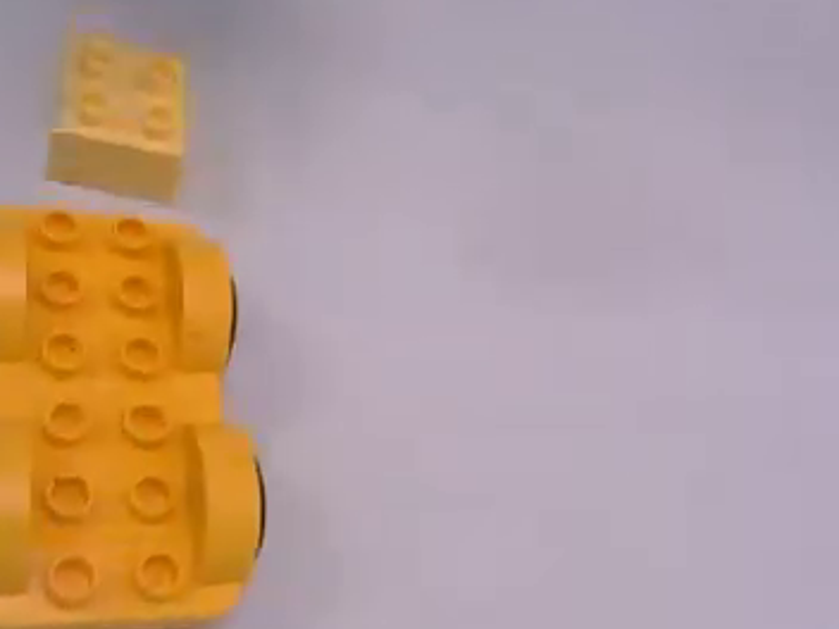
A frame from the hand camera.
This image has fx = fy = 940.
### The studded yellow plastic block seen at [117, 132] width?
3 cm

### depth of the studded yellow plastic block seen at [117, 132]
23 cm

